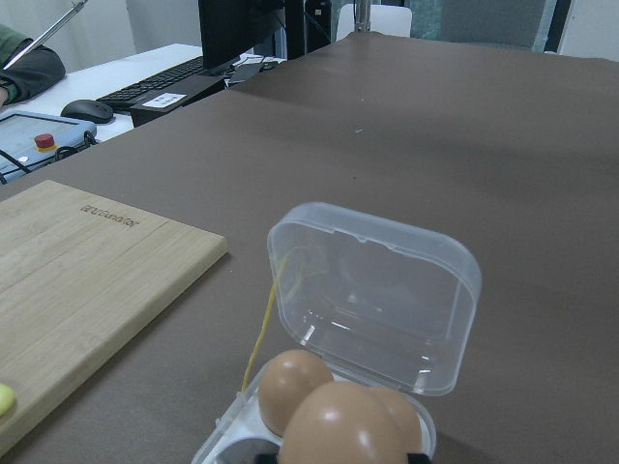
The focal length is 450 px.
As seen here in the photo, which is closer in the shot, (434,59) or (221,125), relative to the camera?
(221,125)

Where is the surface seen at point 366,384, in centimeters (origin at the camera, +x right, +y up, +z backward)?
(3.1, -8.3, -24.9)

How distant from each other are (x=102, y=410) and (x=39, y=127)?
0.76m

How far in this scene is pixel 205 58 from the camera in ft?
2.67

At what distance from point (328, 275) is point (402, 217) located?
0.25 m

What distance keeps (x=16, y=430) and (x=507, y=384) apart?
11.76 inches

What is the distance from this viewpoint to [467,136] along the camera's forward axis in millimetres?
630

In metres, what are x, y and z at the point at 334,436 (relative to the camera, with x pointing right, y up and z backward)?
(0.008, -0.064, -0.143)

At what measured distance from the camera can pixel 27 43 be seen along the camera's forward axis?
47.21 inches

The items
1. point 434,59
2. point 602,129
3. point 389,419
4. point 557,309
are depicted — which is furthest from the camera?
point 434,59

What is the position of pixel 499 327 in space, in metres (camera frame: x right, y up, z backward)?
(0.141, -0.069, -0.335)

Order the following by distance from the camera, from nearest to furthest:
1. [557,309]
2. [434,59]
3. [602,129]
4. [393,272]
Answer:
[393,272]
[557,309]
[602,129]
[434,59]

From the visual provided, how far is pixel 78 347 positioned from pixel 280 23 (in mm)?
988

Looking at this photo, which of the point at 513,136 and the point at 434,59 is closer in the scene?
the point at 513,136

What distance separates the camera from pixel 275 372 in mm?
231

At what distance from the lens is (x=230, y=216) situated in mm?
462

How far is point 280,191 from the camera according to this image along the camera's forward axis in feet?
1.65

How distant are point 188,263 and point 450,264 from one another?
0.25 metres

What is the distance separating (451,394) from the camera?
0.29 m

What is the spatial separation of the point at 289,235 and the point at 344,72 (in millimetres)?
753

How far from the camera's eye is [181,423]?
27.0 cm

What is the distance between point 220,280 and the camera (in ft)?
1.24
